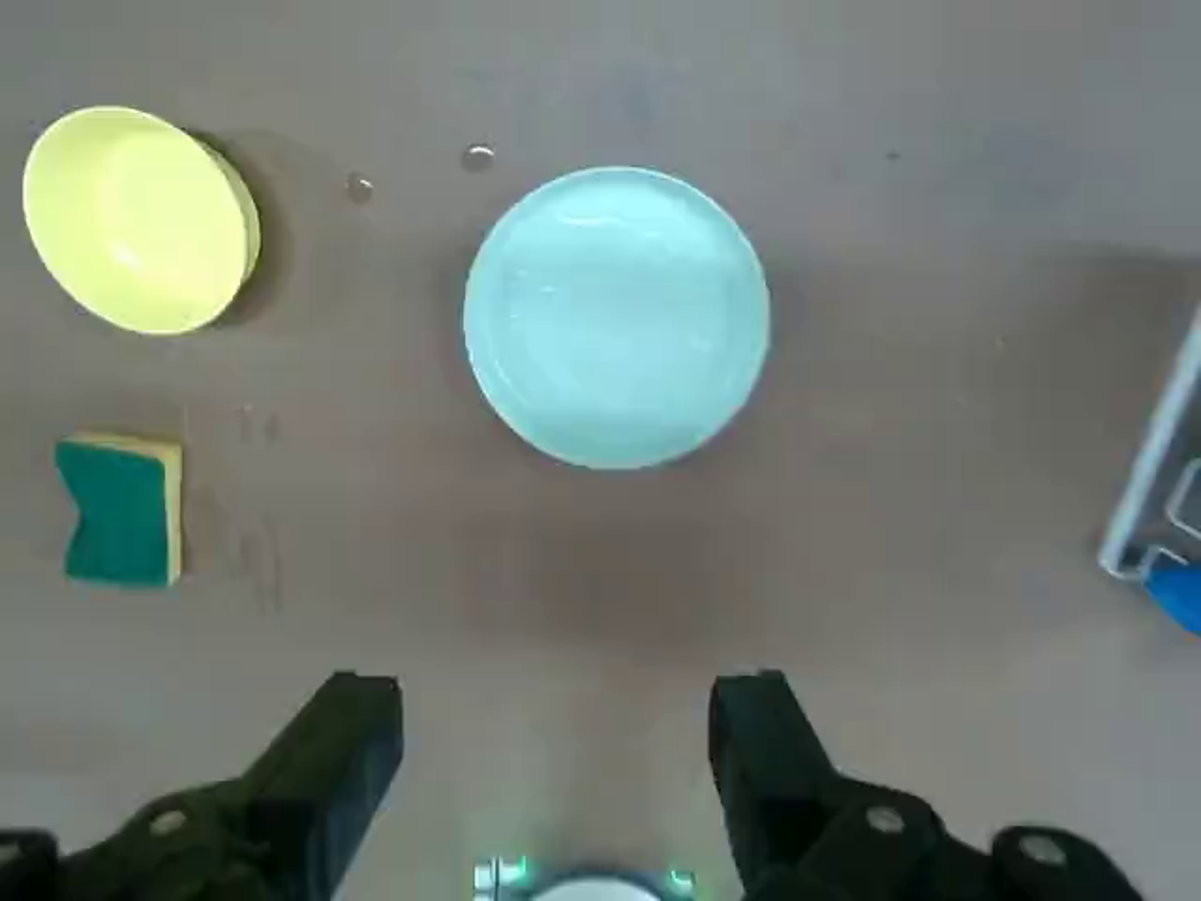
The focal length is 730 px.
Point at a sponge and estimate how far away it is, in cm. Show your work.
Position in the image: (122, 509)
Edge pixels: (77, 510), (181, 510)
Size in the image = 181 - 77 = 104 px
Actual size: about 6.7 cm
Depth = focal length * actual size / size in the image = 730 * 6.7 / 104 = 47.0 cm
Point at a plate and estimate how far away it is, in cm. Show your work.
Position in the image: (618, 316)
Edge pixels: (462, 327), (769, 309)
Size in the image = sqrt((769 - 462)^2 + (327 - 309)^2) = 308 px
Actual size: about 18.6 cm
Depth = focal length * actual size / size in the image = 730 * 18.6 / 308 = 44.1 cm
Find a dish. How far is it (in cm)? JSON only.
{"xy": [137, 220], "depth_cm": 42.9}
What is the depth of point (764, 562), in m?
0.521
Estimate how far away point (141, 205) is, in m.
0.426
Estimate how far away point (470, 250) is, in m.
0.441
